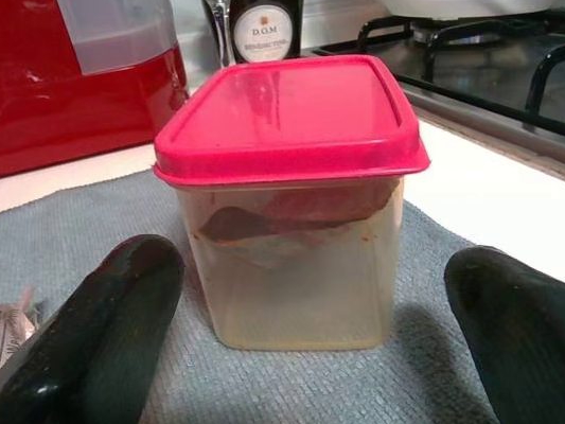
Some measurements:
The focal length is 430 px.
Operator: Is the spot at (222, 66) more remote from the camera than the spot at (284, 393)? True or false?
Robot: True
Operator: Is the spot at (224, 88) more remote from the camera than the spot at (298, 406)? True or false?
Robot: True
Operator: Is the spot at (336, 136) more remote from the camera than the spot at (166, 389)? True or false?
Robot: False
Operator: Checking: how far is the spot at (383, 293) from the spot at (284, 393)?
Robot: 0.035 m
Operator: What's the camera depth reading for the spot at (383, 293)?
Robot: 0.109 m
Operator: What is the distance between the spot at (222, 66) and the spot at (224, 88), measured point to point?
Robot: 0.256 m
